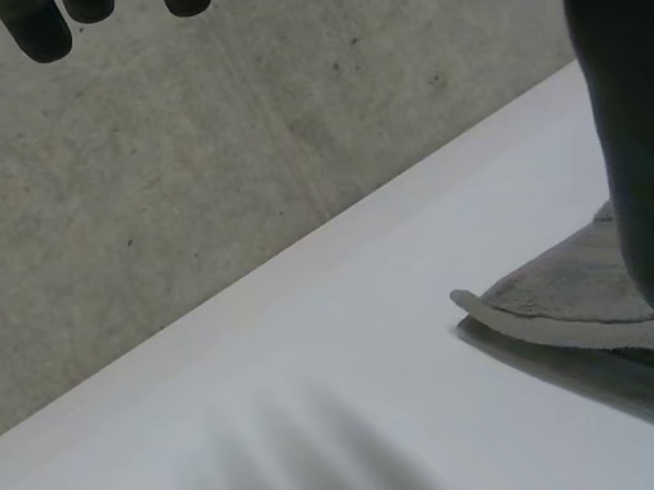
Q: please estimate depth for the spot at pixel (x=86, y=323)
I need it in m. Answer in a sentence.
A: Along the camera's viewing axis, the spot at pixel (x=86, y=323) is 0.613 metres out.
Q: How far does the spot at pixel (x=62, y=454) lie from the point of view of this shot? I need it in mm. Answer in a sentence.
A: In camera coordinates, the spot at pixel (x=62, y=454) has a depth of 447 millimetres.
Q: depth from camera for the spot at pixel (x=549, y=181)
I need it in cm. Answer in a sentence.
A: Relative to the camera, the spot at pixel (x=549, y=181) sits at a depth of 45.4 centimetres.
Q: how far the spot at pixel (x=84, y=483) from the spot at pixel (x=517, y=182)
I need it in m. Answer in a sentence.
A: Measured in 3D, the distance from the spot at pixel (x=84, y=483) to the spot at pixel (x=517, y=182) is 0.387 metres.
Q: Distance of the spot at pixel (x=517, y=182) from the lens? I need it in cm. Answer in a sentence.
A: Seen from the camera, the spot at pixel (x=517, y=182) lies at a depth of 48.4 centimetres.
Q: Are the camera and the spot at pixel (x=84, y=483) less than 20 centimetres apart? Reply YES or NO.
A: NO.
